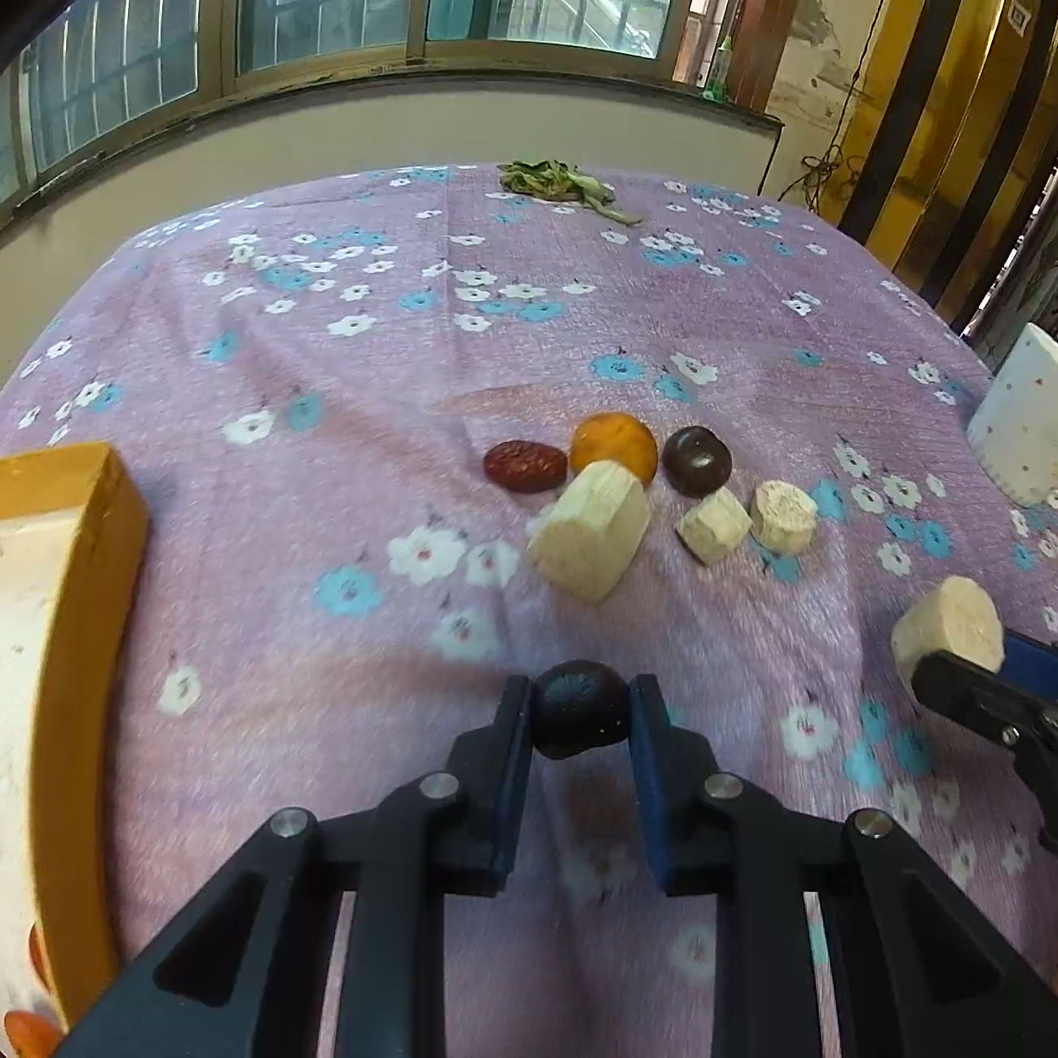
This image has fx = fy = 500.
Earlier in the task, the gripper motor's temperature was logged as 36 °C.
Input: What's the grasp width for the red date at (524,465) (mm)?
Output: 20 mm
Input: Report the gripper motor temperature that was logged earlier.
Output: The gripper motor temperature was logged as 36 °C.
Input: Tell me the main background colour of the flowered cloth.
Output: The flowered cloth is mainly light purple.
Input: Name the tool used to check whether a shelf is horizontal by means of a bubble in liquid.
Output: A spirit level
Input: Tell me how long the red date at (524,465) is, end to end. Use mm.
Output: 30 mm
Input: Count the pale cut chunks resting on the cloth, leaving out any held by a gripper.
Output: Three chunks
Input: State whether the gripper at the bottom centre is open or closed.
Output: Closed on a dark object
